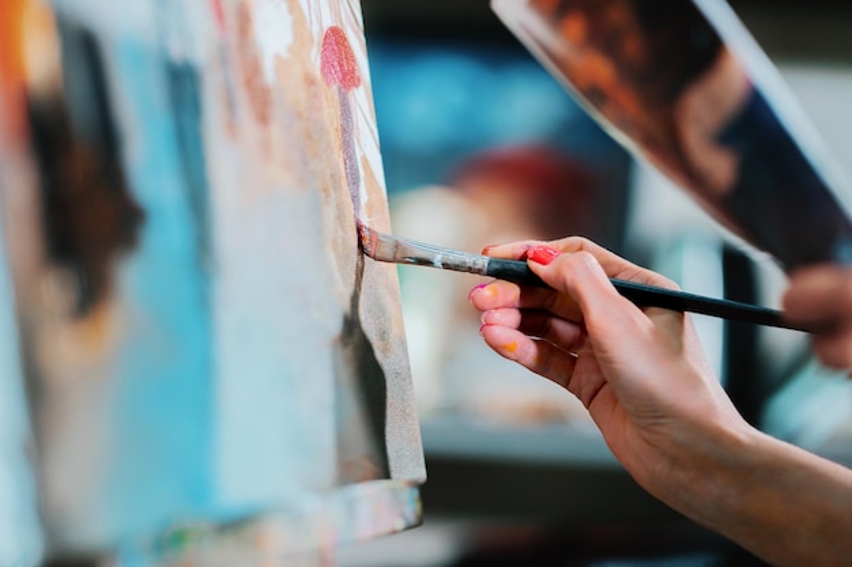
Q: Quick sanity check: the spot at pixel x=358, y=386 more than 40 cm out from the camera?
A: Yes.
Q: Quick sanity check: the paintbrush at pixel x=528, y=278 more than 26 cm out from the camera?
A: Yes.
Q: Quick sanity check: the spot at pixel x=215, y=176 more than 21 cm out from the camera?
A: Yes.
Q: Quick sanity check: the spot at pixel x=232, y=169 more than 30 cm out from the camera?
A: Yes.
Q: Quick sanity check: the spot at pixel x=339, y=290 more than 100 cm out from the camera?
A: No.
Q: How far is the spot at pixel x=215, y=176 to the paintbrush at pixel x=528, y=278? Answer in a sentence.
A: The real-world distance between the spot at pixel x=215, y=176 and the paintbrush at pixel x=528, y=278 is approximately 17.2 cm.
